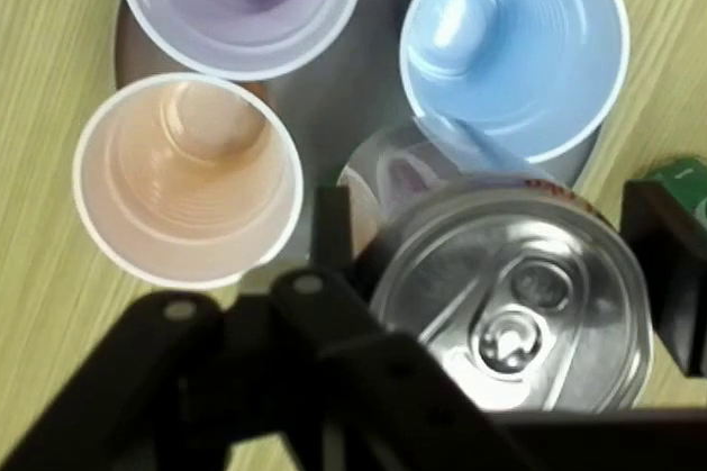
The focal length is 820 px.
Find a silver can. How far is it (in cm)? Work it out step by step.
Pixel: (504, 271)
Edge pixels: (416, 203), (638, 396)
Apparent size = √((638 - 416)² + (396 - 203)²) = 294 px
Real size ≈ 5.3 cm
Distance = focal length × real size / apparent size = 820 × 5.3 / 294 = 14.8 cm
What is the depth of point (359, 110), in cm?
45.2
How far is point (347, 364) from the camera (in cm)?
9.8
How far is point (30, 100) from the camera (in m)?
0.445
